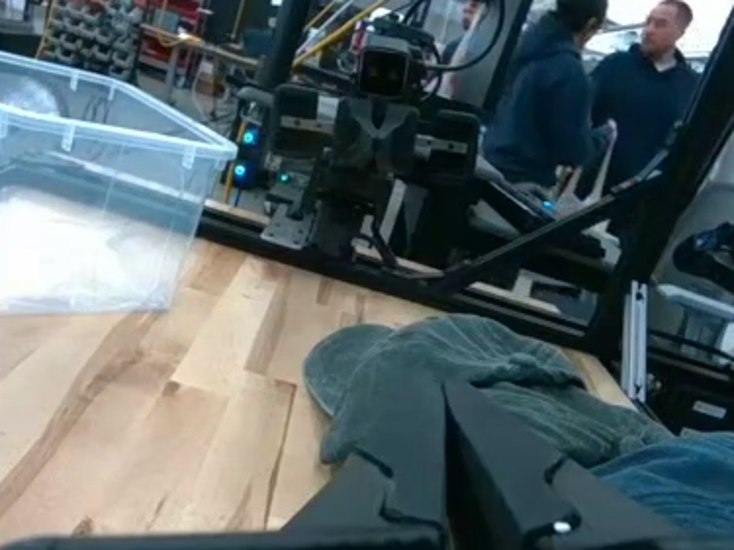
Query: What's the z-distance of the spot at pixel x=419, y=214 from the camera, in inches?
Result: 43.0
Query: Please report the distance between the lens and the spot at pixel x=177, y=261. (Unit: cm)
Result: 52.2
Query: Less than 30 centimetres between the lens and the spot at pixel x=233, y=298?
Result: no
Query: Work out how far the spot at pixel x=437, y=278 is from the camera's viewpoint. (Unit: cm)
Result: 77.6
